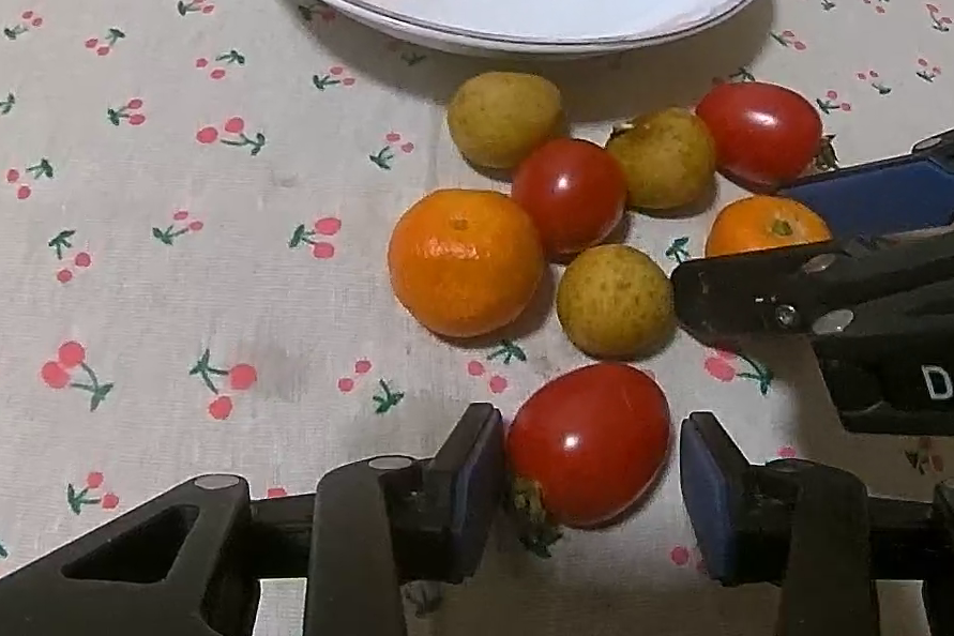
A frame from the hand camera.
[request] Is the claim 'the cherry-print cloth at 64,61 is not on the right side of the photo' correct?
[reply] Yes
[request] Suppose the picture is rotated 270 degrees clockwise. Is the cherry-print cloth at 64,61 then in the bottom or top half?
[reply] Bottom
